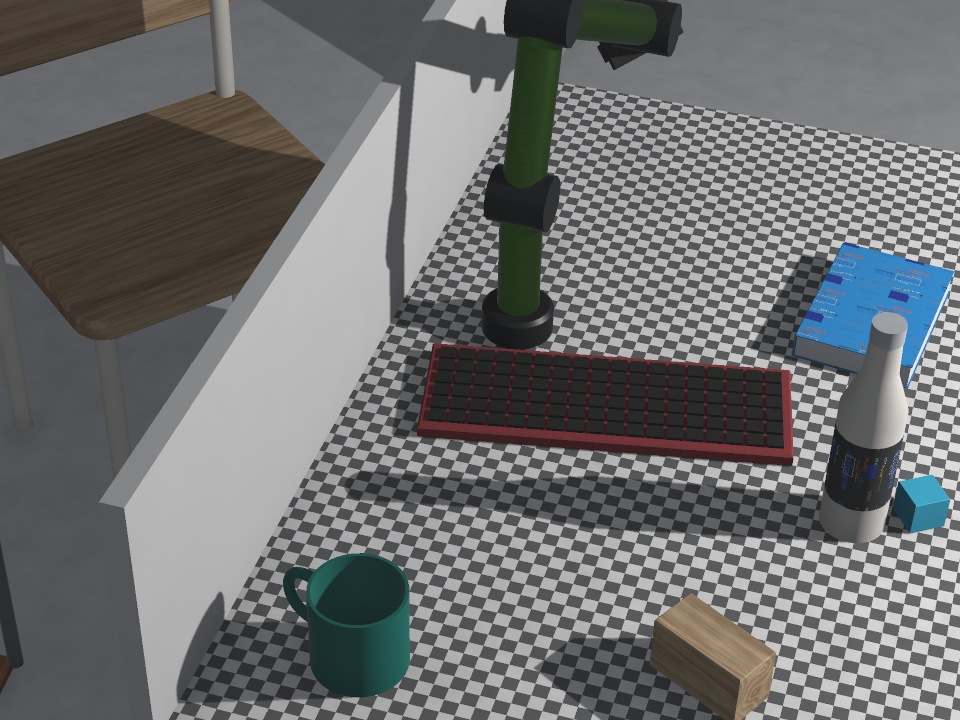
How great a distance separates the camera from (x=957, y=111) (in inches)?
145.03

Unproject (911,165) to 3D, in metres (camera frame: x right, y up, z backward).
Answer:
(0.498, 0.225, -2.244)

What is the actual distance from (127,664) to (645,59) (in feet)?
8.232

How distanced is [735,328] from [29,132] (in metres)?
1.948

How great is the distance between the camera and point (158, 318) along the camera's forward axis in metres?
2.441

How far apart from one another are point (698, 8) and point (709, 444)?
2285 millimetres

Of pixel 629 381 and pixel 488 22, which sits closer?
pixel 629 381

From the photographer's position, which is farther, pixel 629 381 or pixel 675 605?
pixel 629 381

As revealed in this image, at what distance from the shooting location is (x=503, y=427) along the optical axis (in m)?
1.857

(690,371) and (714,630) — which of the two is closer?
(714,630)

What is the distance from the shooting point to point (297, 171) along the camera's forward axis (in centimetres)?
266.8

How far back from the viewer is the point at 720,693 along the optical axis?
5.209ft

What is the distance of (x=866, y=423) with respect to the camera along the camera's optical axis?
1.677 m

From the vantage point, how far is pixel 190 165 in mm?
2675

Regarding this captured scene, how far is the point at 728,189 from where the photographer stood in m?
2.199

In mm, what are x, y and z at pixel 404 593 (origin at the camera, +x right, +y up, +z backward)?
(-63, -194, -1610)

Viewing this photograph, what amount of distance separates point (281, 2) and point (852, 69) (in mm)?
1156
